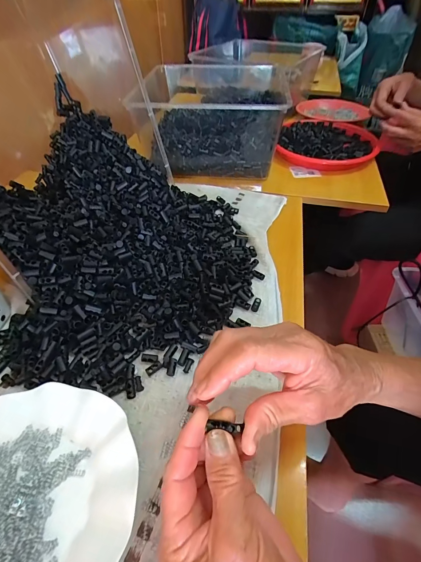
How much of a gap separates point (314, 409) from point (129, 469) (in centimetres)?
16.4

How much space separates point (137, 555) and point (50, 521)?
75 mm

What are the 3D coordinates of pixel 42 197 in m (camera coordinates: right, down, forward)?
(-0.255, -0.127, 0.457)

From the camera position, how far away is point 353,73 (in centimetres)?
142.4

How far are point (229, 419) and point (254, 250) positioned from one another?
28.4cm

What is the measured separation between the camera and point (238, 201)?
0.559 metres

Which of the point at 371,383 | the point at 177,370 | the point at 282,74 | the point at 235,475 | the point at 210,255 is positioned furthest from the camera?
the point at 282,74

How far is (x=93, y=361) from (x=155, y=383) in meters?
0.075

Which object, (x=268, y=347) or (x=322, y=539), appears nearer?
(x=268, y=347)

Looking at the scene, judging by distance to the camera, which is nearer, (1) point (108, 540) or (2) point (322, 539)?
(1) point (108, 540)

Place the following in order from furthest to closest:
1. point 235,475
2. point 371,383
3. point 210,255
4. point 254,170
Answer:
point 254,170, point 210,255, point 371,383, point 235,475

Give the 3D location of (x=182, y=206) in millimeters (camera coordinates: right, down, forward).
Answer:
(-44, -117, 478)

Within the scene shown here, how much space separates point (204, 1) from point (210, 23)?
67mm

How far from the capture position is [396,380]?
0.822 feet

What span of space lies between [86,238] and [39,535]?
0.304 meters

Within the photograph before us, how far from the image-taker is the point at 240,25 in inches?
39.29

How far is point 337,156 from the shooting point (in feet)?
2.096

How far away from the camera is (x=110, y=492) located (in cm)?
25.1

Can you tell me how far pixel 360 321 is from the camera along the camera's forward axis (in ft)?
2.507

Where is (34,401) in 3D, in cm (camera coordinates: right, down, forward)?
(-17.4, 11.9, 29.8)

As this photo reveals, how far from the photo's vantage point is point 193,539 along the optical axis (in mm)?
183

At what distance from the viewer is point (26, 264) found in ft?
1.122

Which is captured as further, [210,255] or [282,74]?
[282,74]
